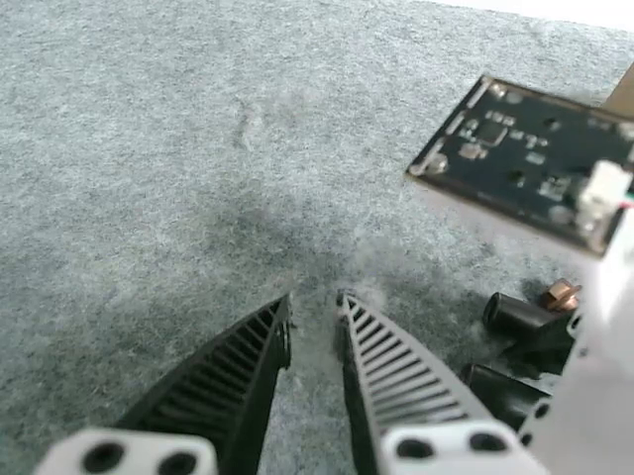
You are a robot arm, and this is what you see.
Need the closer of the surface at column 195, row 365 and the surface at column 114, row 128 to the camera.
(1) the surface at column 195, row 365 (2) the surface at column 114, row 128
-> (1) the surface at column 195, row 365
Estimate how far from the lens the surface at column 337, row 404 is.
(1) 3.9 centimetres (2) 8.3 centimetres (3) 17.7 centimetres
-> (3) 17.7 centimetres
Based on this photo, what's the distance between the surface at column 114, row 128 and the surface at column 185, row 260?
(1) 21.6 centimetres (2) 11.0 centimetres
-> (2) 11.0 centimetres
